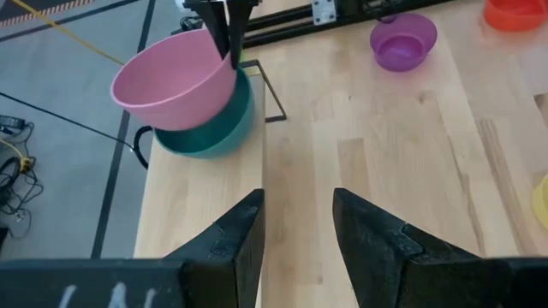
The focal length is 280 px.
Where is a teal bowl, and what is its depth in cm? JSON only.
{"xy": [208, 141], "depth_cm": 37.9}
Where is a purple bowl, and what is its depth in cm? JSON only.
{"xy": [402, 39], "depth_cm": 57.2}
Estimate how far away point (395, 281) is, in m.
0.063
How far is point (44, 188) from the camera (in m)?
1.829
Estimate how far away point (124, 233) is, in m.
1.529
